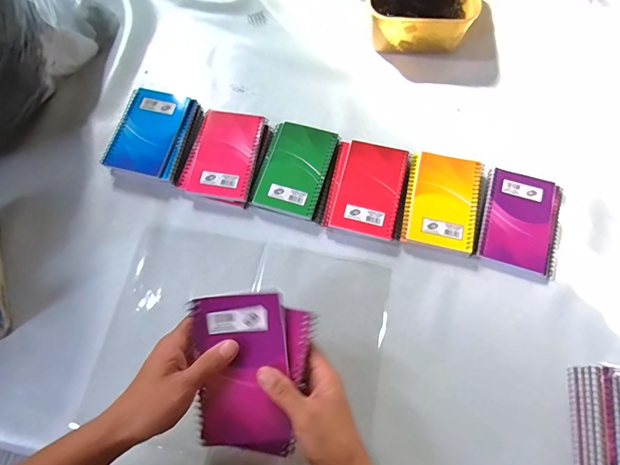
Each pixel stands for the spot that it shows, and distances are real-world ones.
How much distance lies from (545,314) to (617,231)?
15.4 centimetres

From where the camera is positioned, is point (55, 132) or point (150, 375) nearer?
point (150, 375)

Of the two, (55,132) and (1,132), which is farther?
(55,132)

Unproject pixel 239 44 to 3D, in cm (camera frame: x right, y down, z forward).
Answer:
(-11.0, -29.5, 59.4)

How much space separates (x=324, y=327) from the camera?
0.46 metres

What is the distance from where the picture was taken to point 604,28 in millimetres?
595

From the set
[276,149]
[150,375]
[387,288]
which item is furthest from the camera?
[276,149]

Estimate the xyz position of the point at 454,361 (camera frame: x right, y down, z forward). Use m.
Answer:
(0.169, 0.151, 0.445)

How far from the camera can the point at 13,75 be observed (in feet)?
1.53

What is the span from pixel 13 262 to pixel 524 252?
0.66 m

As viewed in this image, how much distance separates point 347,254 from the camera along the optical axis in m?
0.49

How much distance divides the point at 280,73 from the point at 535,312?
47.9cm

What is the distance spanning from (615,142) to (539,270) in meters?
0.23

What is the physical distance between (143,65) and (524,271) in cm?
61.0

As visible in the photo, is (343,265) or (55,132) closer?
(343,265)

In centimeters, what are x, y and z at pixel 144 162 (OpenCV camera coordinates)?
(-22.9, -9.7, 52.4)

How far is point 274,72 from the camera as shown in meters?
0.58

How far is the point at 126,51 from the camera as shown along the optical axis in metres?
0.60

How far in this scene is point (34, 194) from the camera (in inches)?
20.84

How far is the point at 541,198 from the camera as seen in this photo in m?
0.50

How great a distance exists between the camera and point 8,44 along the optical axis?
18.03 inches

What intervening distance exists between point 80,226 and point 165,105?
8.12 inches

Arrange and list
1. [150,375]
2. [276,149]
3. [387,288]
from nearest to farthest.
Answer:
[150,375] → [387,288] → [276,149]
